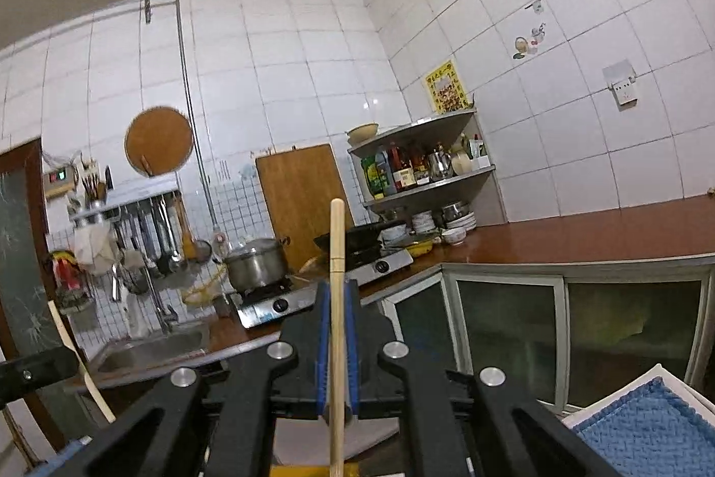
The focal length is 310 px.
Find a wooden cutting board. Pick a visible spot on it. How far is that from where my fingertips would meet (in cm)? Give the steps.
Where the fingertips would meet: at (337, 294), depth ≈ 12.9 cm
Wooden cutting board: at (301, 182), depth ≈ 162.5 cm
Forward = object depth − fingertip depth = 162.5 − 12.9 = 149.6 cm
Right of the fingertips ≈ -17.4 cm
Down from the fingertips ≈ -16.9 cm
Straight-line distance = √(forward² + right² + down²) = √(149.6² + (-17.4)² + (-16.9)²) = 151.6 cm
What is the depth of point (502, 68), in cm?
127.0
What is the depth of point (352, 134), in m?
1.714
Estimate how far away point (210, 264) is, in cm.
140.3
